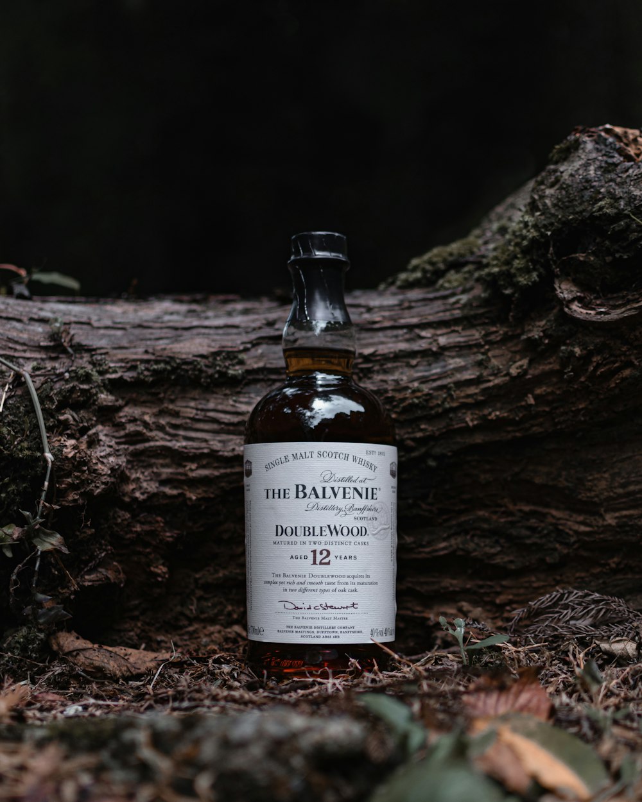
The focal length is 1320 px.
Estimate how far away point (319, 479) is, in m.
0.74
